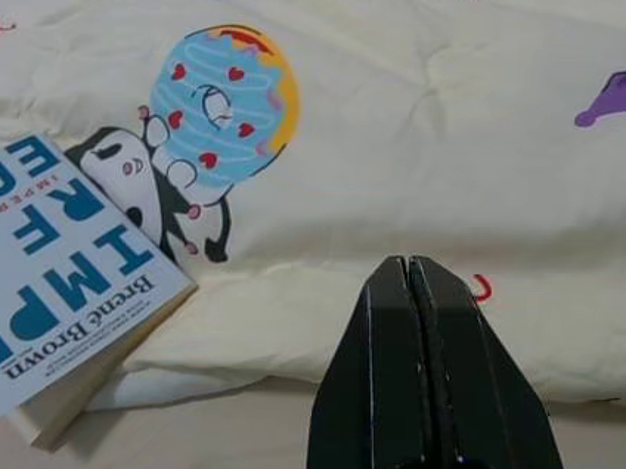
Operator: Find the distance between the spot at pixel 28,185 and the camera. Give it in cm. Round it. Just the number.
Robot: 46
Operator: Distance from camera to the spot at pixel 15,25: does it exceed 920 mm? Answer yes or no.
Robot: no
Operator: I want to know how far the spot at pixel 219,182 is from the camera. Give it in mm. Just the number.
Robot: 407
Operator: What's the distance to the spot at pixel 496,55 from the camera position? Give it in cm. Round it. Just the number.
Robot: 39
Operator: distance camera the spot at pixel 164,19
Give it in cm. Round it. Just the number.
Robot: 49
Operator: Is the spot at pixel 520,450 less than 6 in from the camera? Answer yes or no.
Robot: yes
